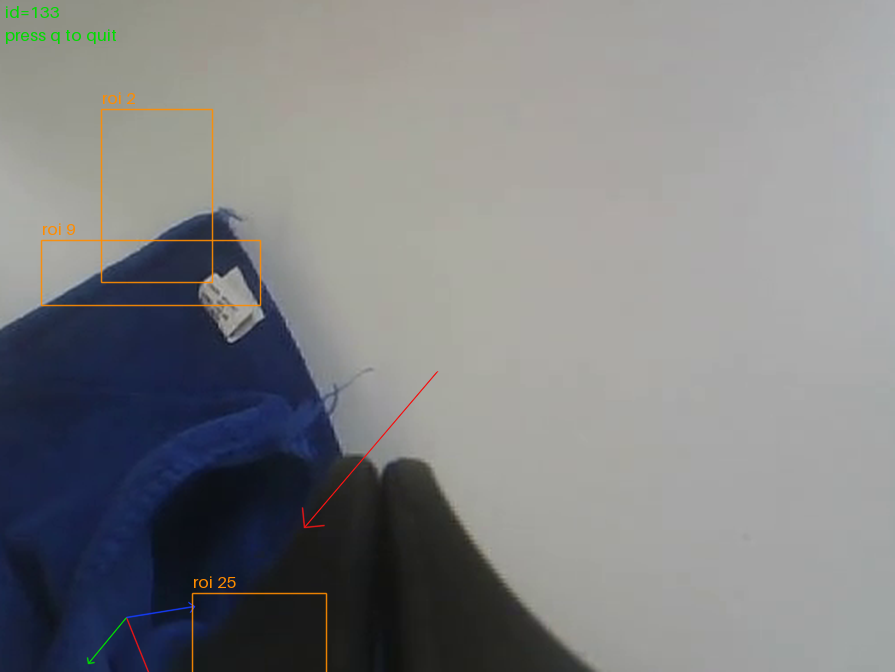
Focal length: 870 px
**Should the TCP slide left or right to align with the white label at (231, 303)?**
Left.

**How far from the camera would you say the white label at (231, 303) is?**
33.5 cm.

